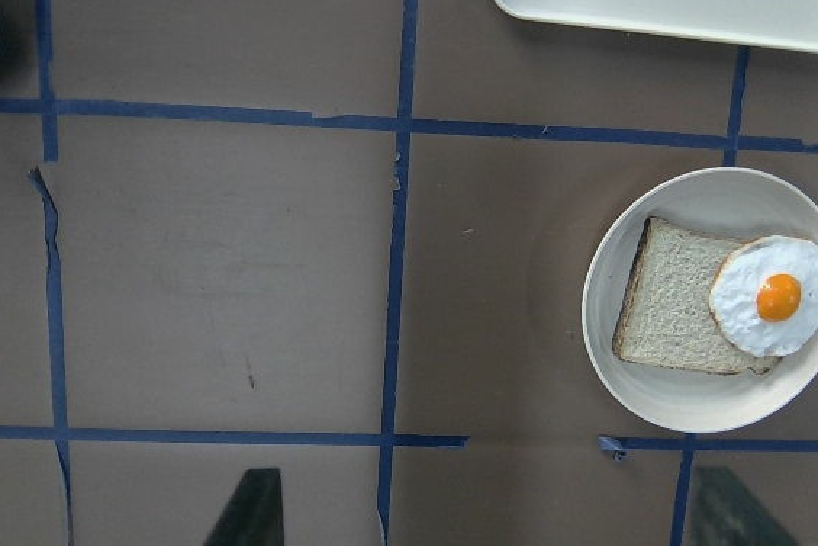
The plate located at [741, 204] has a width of 19.7 cm.
